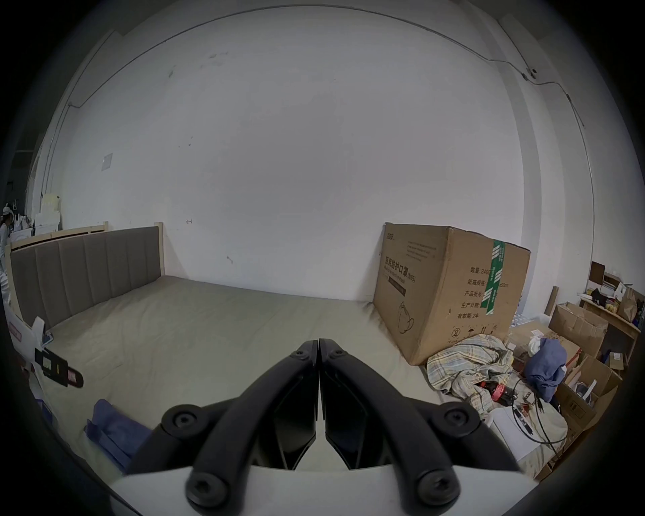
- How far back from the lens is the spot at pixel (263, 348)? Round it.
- 0.60 meters.
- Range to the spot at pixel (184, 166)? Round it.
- 0.98 meters.
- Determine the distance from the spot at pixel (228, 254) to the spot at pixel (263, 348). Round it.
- 0.72 meters.
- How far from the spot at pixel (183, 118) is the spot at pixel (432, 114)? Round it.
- 1.79 meters.
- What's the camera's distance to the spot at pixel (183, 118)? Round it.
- 0.90 meters.
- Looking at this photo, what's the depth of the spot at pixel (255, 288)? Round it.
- 1.16 meters.
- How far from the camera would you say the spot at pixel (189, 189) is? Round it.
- 1.02 meters.
